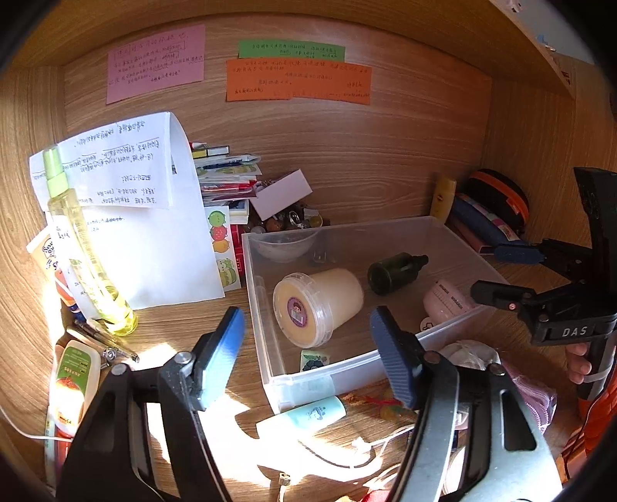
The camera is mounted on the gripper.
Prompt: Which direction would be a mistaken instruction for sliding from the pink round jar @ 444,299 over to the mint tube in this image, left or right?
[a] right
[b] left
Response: [a] right

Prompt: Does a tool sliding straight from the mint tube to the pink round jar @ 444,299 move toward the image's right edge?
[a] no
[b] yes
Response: [b] yes

